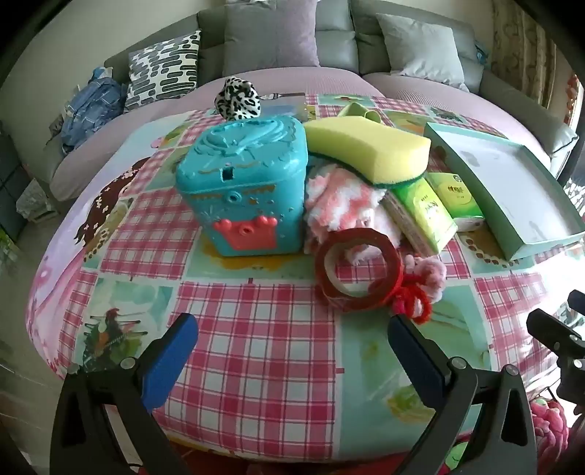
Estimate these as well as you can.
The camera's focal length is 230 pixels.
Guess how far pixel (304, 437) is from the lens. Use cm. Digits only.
10

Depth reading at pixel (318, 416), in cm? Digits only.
10

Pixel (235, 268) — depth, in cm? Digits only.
17

